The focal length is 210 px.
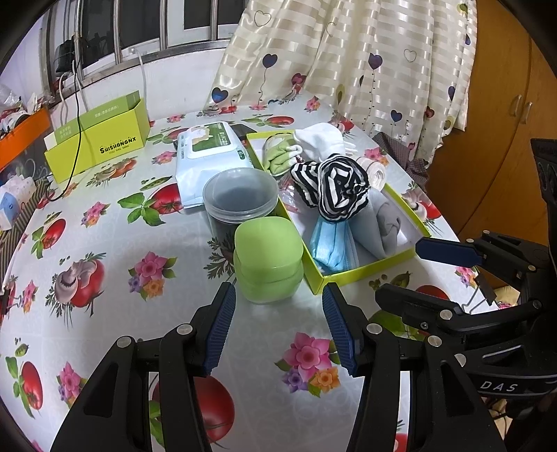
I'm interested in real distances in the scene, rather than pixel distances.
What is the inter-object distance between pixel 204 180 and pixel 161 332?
0.532 ft

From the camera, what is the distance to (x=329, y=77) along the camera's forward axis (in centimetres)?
52.7

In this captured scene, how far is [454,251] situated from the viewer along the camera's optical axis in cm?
12.1

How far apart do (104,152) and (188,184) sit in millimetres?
338

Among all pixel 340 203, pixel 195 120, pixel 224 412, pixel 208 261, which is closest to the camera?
pixel 224 412

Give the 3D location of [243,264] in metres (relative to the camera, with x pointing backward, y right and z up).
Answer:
(-0.139, -0.022, -0.020)

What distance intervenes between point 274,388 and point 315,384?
3.2cm

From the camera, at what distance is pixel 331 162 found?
0.198m

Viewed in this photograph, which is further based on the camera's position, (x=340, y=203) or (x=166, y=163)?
(x=166, y=163)

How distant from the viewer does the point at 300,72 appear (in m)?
0.486

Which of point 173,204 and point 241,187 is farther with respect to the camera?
point 173,204

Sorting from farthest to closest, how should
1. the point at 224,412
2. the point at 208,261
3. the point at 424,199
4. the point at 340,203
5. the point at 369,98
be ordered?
the point at 369,98 → the point at 424,199 → the point at 208,261 → the point at 340,203 → the point at 224,412

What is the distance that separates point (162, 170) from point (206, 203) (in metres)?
0.205

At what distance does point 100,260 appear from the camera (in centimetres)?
19.2

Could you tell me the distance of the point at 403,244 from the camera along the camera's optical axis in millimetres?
232

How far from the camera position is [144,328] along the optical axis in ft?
0.502

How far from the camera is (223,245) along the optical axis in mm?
217

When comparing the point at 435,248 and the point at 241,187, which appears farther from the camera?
the point at 241,187

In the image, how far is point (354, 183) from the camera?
0.621 ft

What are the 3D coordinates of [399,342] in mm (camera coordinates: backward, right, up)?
(-69, 50, -45)

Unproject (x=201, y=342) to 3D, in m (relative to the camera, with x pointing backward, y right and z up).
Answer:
(-0.072, -0.029, -0.042)

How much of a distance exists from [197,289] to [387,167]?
35.2 centimetres

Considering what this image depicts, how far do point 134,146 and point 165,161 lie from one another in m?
0.136
